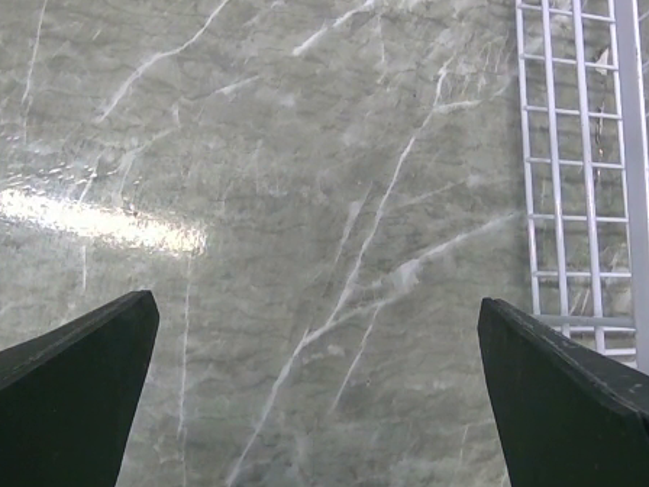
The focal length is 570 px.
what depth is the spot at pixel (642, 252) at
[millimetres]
~206 millimeters
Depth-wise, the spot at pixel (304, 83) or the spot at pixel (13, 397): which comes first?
the spot at pixel (13, 397)
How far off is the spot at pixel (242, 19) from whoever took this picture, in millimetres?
~294 millimeters
